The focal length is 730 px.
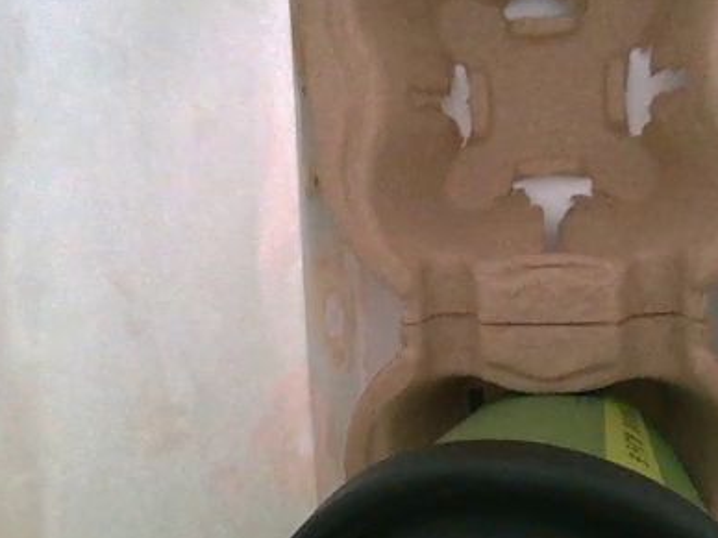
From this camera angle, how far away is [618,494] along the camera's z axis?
0.083m

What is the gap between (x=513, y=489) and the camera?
87 mm

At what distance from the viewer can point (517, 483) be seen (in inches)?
3.43

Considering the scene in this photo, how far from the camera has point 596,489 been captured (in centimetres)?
8.4

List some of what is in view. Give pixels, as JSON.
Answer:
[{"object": "pulp carrier", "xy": [548, 113]}]

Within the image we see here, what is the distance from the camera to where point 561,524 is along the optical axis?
85 mm
